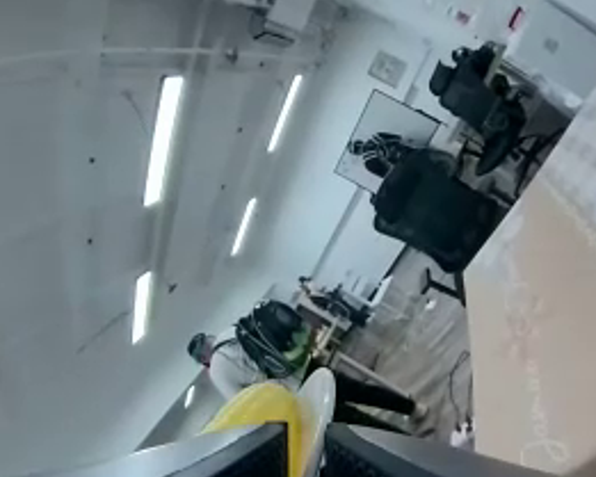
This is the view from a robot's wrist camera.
Please compute the straight-line distance between the surface at (39, 128) and the surface at (67, 270). 1.7 m
The surface at (119, 240) is further than the surface at (39, 128) by how much? 1.6 m
Find which of the surface at (67, 270) and the surface at (44, 37) lies farther from the camera. the surface at (67, 270)
Give the depth of the surface at (53, 254) relative to the camera. 3.3 m
How far does the camera sit from the surface at (94, 414)? 4.6 m
Tell me the distance from the viewpoint to the surface at (240, 201). 5.7 m
Straight-line distance, the surface at (53, 254) to the surface at (119, 240)? 0.9 m
